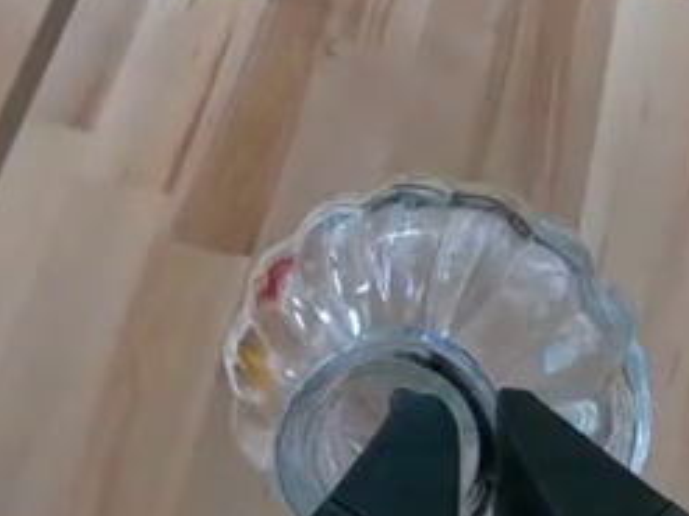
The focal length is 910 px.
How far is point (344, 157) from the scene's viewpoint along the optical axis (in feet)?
1.33

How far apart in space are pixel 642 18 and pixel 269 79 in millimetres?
179

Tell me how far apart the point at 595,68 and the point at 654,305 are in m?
0.12

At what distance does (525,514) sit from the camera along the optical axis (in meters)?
0.08

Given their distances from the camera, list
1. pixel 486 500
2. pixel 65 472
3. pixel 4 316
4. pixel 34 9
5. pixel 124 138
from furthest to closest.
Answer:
pixel 124 138 > pixel 4 316 > pixel 65 472 > pixel 34 9 > pixel 486 500

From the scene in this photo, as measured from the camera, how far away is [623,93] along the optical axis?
1.335 ft

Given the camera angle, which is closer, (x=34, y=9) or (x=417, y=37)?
(x=34, y=9)

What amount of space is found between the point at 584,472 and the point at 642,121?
0.35m

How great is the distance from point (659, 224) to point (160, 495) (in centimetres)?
23.3

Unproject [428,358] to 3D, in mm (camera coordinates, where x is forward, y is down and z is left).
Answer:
(119, 13, -11)

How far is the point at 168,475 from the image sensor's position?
354 mm

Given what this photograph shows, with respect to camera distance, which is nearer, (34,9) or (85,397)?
(34,9)

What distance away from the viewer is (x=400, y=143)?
406mm

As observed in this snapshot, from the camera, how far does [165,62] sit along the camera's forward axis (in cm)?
43.7

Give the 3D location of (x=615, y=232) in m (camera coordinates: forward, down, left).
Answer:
(0.379, -0.011, -0.115)

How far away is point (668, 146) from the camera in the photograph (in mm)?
394

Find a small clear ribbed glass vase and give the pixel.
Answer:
[439,347]

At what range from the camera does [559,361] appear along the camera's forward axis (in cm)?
12.8
